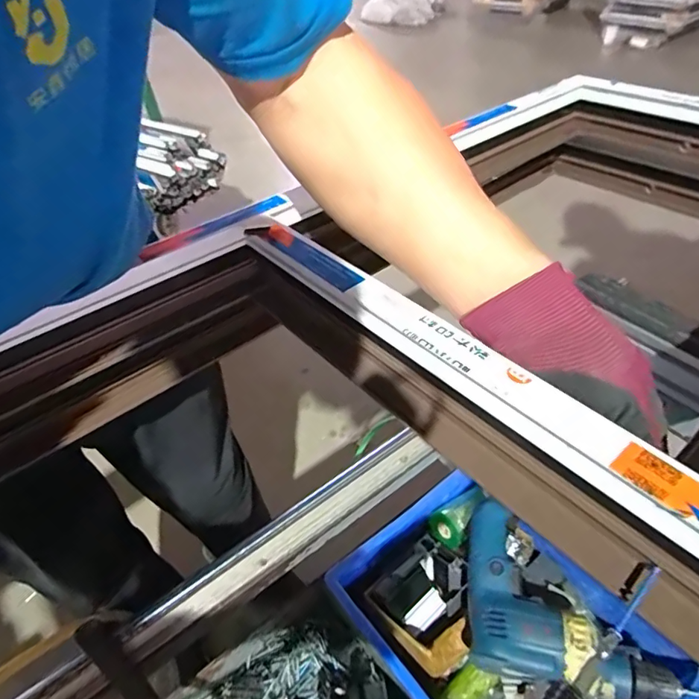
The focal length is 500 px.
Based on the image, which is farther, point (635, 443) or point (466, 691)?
point (466, 691)

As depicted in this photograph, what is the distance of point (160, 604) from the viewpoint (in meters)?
0.48

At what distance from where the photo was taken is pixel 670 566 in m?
0.26

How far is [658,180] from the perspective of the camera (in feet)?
2.35

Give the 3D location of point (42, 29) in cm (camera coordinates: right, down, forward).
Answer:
(-12.7, -13.2, 21.0)

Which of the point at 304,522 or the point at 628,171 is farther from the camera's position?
the point at 628,171

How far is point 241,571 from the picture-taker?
0.52 m

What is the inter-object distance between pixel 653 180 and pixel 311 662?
0.82 meters

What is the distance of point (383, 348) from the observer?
1.287ft

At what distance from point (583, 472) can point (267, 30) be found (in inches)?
12.11

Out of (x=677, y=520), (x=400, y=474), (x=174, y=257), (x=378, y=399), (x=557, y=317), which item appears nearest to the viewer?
(x=677, y=520)

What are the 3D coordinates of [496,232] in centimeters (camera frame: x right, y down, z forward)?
(9.5, -7.5, 31.9)

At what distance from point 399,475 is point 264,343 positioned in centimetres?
108.9

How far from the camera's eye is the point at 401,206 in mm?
323

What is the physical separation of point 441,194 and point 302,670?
59.5cm

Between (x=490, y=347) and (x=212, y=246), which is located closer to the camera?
(x=490, y=347)

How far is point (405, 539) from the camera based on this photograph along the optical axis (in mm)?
676

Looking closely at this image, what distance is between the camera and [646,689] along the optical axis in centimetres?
48.3

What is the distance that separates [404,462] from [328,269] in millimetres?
297

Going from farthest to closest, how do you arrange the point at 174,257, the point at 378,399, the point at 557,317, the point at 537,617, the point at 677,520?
the point at 537,617 → the point at 174,257 → the point at 378,399 → the point at 557,317 → the point at 677,520

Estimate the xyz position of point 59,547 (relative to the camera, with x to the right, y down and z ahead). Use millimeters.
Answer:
(-357, 244, 616)

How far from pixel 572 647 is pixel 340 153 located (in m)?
0.51

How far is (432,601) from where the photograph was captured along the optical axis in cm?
61.1
